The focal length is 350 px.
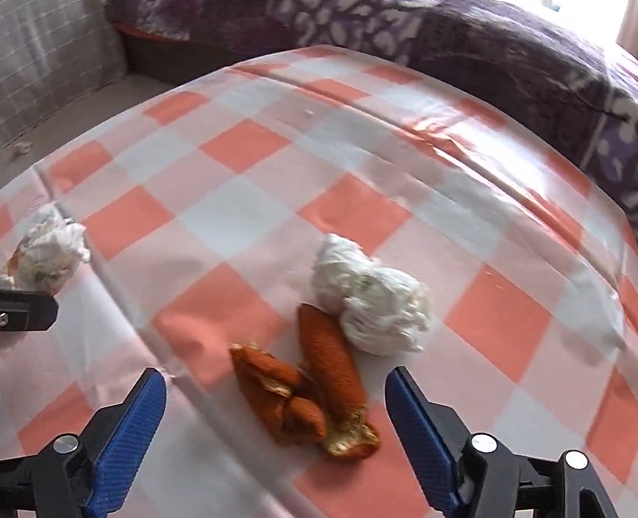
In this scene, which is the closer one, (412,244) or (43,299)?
(43,299)

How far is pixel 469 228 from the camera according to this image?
218 millimetres

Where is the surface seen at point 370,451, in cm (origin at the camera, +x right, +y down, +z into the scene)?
(2.3, 8.0, 13.1)

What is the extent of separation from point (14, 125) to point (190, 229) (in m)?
1.189

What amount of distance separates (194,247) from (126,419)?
0.457 feet

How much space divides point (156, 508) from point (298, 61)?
44.6 centimetres

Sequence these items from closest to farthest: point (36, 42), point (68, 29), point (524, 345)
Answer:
point (524, 345)
point (36, 42)
point (68, 29)

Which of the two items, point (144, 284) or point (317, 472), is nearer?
point (317, 472)

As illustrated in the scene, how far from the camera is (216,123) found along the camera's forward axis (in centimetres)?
28.6

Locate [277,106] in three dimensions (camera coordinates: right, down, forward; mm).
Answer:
(-35, -139, 298)

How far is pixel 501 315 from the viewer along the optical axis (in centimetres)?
18.2

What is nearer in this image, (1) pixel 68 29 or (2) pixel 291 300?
(2) pixel 291 300

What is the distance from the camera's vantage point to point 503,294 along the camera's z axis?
0.190 metres

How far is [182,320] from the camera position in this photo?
0.173m

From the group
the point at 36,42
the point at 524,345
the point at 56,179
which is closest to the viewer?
the point at 524,345

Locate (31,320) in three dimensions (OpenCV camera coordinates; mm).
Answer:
(-126, 25, 115)

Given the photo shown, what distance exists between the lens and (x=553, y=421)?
142 mm

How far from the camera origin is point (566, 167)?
288mm

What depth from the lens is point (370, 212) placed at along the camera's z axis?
0.226m

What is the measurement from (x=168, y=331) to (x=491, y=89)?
0.426 meters

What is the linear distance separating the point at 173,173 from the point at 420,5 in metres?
0.408

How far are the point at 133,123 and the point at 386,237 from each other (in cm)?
26.6

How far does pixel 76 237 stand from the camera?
0.135 m
